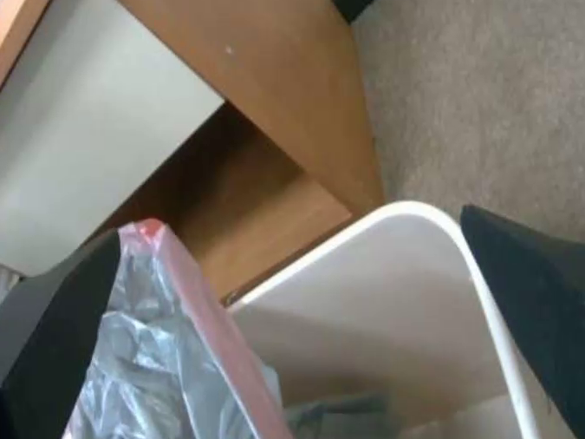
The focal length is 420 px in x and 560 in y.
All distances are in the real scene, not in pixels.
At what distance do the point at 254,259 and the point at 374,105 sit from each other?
261mm

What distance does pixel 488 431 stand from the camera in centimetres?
41.9

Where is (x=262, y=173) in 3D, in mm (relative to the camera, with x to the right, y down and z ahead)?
(-48, -54, 650)

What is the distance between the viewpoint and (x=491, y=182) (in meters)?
0.521

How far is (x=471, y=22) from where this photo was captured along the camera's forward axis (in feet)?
1.948

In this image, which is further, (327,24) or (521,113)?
(327,24)

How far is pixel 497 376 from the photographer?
1.264ft

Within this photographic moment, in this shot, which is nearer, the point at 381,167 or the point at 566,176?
the point at 566,176

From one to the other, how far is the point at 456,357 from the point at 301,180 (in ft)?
0.953

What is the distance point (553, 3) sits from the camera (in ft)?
1.736

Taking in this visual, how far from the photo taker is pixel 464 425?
0.434m

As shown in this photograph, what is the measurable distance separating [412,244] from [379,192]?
13.65 inches

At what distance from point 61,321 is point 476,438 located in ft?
1.402

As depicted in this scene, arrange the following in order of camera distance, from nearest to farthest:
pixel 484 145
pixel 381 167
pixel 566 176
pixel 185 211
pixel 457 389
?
pixel 457 389 < pixel 566 176 < pixel 484 145 < pixel 381 167 < pixel 185 211

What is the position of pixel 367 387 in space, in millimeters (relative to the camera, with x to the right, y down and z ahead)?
(65, 111, 387)

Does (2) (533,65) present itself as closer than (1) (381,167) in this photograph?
Yes

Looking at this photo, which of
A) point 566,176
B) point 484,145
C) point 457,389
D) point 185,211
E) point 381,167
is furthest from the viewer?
point 185,211

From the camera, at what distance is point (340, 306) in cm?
29.9

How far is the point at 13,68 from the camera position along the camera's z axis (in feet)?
1.063

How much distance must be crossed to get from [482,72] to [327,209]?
246 millimetres

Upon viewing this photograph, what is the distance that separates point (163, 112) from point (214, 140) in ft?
1.277

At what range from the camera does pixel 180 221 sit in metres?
0.765

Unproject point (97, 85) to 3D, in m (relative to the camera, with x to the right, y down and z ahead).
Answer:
(-0.169, -0.087, 0.348)
